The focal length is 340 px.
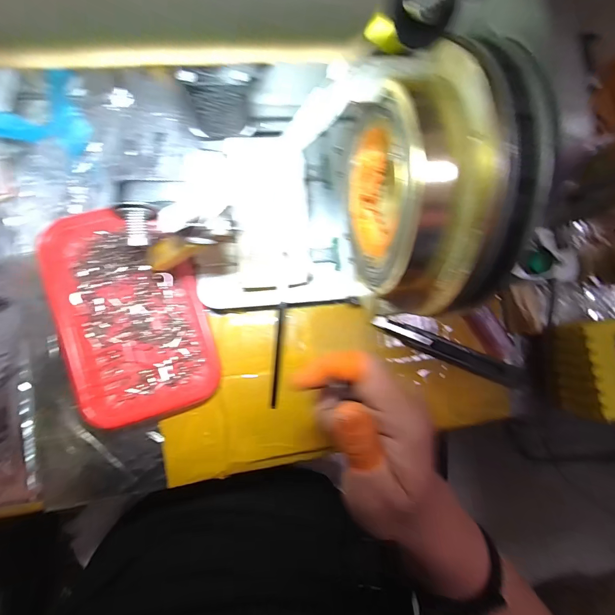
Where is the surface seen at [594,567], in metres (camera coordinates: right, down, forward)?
(0.962, 0.871, 1.128)

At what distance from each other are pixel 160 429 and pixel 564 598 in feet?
5.357

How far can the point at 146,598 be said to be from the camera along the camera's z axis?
0.285 metres

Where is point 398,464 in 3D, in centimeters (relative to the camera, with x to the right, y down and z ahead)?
(5.0, 8.7, 18.7)

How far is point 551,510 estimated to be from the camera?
1.197 meters

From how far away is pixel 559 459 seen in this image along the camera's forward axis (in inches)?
42.46

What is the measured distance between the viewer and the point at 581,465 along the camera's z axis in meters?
1.008

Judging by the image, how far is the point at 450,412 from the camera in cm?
32.8

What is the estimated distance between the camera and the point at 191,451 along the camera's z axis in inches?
10.98

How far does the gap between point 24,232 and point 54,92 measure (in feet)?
0.390

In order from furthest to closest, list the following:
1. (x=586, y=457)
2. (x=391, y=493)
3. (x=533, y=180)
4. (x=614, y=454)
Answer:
(x=586, y=457)
(x=614, y=454)
(x=391, y=493)
(x=533, y=180)

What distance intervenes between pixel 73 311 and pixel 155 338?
6.5 centimetres

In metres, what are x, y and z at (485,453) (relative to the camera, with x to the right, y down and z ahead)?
(0.737, 0.604, 1.394)

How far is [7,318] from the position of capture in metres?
0.276

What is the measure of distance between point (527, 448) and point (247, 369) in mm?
1315

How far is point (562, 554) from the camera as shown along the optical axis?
3.980 ft

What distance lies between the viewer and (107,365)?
27.3 centimetres

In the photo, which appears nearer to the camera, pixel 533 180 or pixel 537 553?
pixel 533 180

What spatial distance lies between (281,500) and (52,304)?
10.57 inches

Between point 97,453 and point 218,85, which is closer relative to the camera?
point 218,85

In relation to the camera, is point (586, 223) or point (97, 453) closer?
point (97, 453)

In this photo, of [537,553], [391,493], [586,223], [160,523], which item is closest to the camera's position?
[391,493]

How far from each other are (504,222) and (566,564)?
1.682 meters
